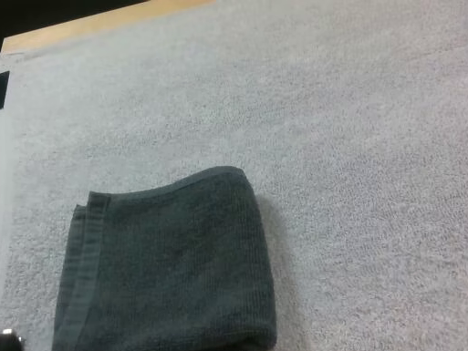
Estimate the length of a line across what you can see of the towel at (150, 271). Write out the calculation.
Actual size ≈ 14.3 cm
Opposite edges: (60, 283), (267, 256)
Size in the image = √((267 − 60)² + (283 − 256)²) = 209 px
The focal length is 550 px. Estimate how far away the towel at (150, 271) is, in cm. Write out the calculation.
Depth = focal length × actual size / size in the image = 550 × 14.3 / 209 = 37.6 cm
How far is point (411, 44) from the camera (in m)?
0.525
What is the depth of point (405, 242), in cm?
37.2
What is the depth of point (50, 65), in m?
0.631
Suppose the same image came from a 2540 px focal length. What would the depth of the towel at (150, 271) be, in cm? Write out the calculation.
Depth = focal length × actual size / size in the image = 2540 × 14.3 / 209 = 173.8 cm
